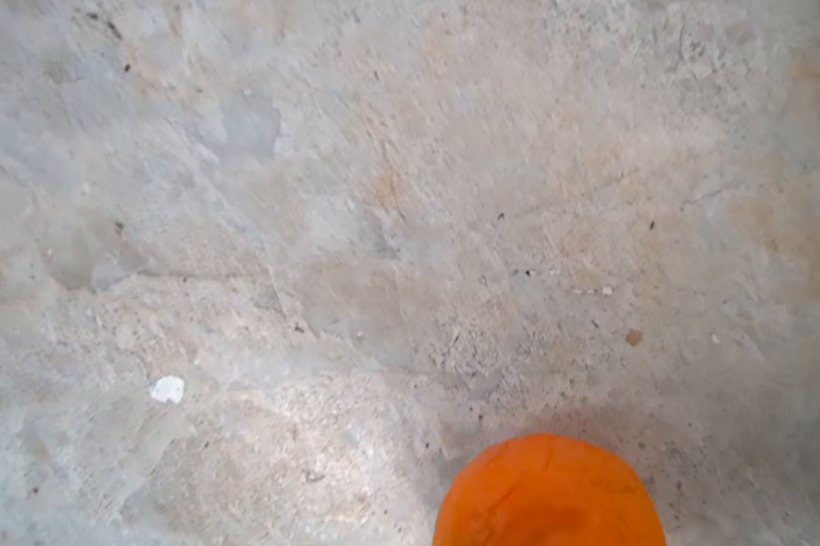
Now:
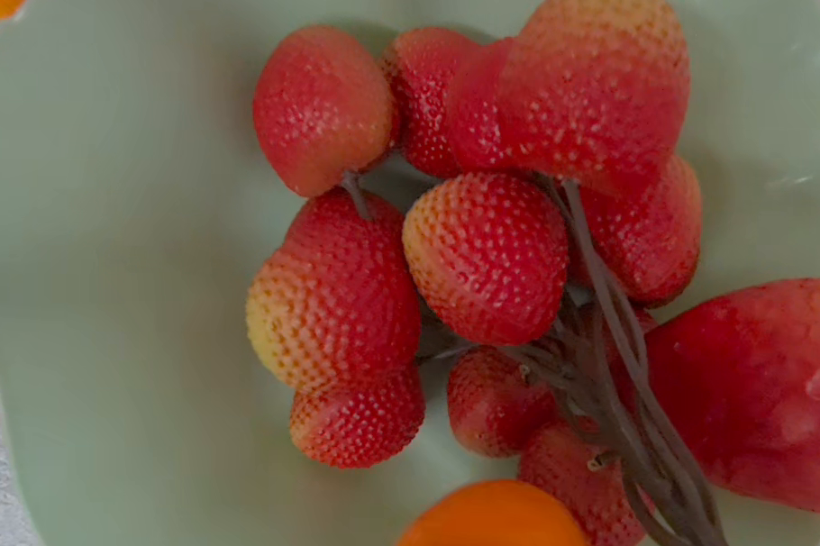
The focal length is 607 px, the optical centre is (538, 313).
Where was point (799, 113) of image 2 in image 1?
out of view
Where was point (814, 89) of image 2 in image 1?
out of view
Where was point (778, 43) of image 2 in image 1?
out of view
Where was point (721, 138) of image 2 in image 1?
out of view
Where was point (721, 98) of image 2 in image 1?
out of view
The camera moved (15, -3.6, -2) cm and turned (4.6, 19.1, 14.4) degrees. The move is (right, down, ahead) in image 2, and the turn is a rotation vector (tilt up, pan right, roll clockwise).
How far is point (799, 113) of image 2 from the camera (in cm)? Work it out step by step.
In image 1: out of view, so can't triangulate
Depth by eye ≈ 18.8 cm
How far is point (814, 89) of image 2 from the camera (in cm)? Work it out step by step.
In image 1: out of view, so can't triangulate
Depth by eye ≈ 18.4 cm
